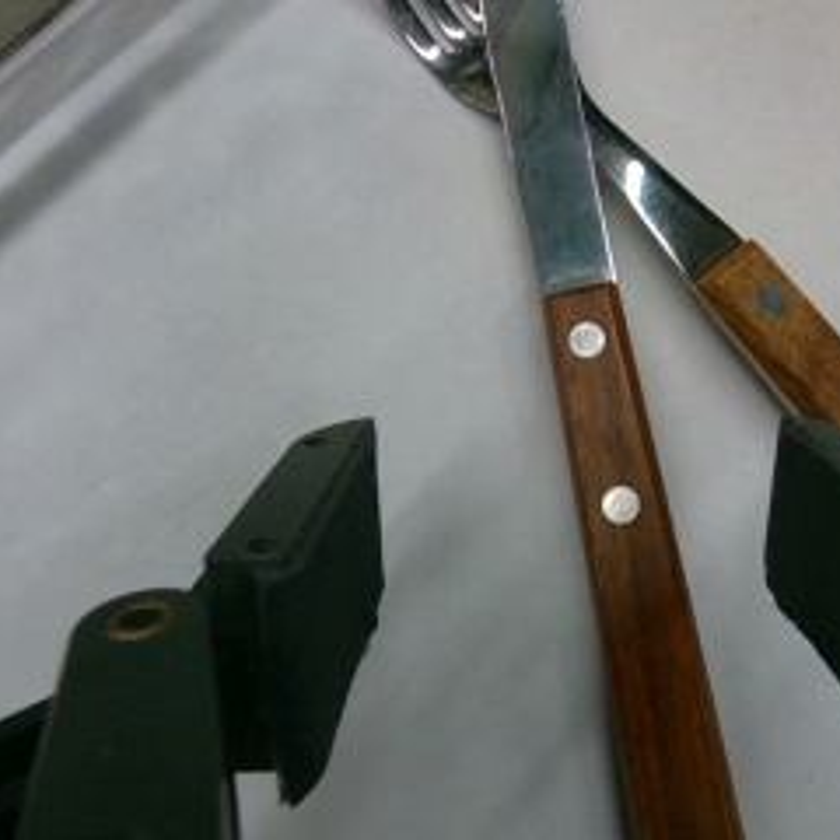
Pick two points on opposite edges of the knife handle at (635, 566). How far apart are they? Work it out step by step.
True size: about 1.5 cm
Edges: (589, 576), (681, 557)
Apparent size = sqrt((681 - 589)^2 + (576 - 557)^2) = 94 px
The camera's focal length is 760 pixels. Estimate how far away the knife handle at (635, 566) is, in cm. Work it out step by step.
Distance = focal length * true size / apparent size = 760 * 1.5 / 94 = 12.1 cm
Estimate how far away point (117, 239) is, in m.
0.13
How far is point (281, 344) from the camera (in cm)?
13.1
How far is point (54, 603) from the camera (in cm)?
11.9
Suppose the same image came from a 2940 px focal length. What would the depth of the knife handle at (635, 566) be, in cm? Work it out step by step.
Distance = focal length * true size / apparent size = 2940 * 1.5 / 94 = 46.9 cm
